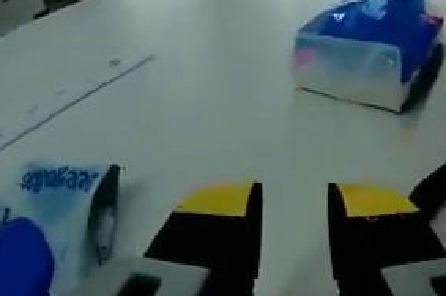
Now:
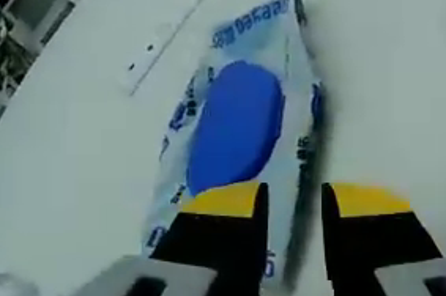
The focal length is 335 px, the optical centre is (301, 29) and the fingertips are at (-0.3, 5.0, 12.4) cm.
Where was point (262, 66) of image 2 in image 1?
[47, 241]
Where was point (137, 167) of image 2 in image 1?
out of view
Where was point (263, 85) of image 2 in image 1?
[38, 265]
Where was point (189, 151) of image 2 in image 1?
out of view
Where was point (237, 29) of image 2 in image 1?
[45, 180]
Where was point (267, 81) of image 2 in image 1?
[43, 261]
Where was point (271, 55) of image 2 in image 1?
[56, 236]
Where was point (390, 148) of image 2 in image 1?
out of view
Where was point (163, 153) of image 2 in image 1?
out of view
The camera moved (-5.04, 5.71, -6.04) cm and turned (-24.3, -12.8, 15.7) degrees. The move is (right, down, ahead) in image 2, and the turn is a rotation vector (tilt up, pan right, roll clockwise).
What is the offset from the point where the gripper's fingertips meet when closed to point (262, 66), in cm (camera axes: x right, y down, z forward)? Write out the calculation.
Same point in image 1: (47, 241)
Lens distortion: too large to triangulate
Depth by eye ~ 24.4 cm
Right of the camera = (x - centre x) * depth / focal length = (262 - 301) * 24.4 / 335 = -2.8 cm
Down from the camera = (y - centre y) * depth / focal length = (66 - 29) * 24.4 / 335 = 2.7 cm
Offset = (right, down, depth) - fingertips = (-2.8, 2.7, 24.4) - (-0.3, 5.0, 12.4) = (-2.5, -2.3, 12.0) cm
Is that point where the fingertips would close? no
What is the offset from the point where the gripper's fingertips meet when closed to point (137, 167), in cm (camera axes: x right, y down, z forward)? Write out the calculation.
Same point in image 1: out of view, so can't triangulate
Depth by eye ~ 25.6 cm
Right of the camera ~ -14.7 cm
Down from the camera ~ 12.4 cm
Offset = (right, down, depth) - fingertips = (-14.7, 12.4, 25.6) - (-0.3, 5.0, 12.4) = (-14.4, 7.4, 13.2) cm
Is that point where the fingertips would close? no
